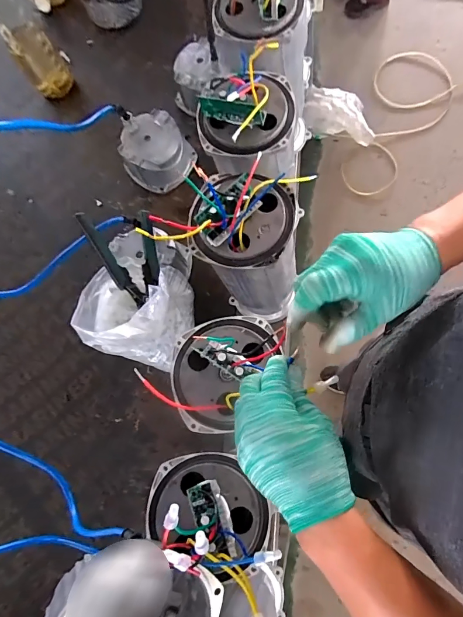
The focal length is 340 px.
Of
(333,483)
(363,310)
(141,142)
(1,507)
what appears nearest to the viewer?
(333,483)

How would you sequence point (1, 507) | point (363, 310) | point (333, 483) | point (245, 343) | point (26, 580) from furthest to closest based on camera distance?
1. point (1, 507)
2. point (26, 580)
3. point (245, 343)
4. point (363, 310)
5. point (333, 483)

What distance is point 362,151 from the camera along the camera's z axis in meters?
1.700

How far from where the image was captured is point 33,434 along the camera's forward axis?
66.7 centimetres

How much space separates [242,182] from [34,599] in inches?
28.47

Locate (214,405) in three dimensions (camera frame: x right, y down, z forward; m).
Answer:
(-0.014, 0.115, 0.382)

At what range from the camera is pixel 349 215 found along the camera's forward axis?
1.676 meters

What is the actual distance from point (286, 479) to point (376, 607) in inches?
4.66

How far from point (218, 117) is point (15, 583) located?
79.0cm

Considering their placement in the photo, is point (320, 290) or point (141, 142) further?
point (141, 142)

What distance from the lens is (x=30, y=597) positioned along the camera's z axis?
1.820ft

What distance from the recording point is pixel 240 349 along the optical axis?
401 mm

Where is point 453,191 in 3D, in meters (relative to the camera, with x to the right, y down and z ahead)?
(1.117, -0.551, 1.654)

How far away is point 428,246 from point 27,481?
0.760 metres

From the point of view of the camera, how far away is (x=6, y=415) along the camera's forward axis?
69.4 cm

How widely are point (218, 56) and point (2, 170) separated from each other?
0.530m

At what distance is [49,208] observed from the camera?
2.774ft

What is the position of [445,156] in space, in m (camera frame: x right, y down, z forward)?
(1.065, -0.712, 1.674)

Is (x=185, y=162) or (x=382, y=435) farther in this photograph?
(x=185, y=162)

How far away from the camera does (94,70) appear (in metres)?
1.021

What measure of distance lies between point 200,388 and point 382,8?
7.917 ft

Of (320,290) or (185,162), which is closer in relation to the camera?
(320,290)

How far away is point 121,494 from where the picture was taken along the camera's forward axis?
599 mm
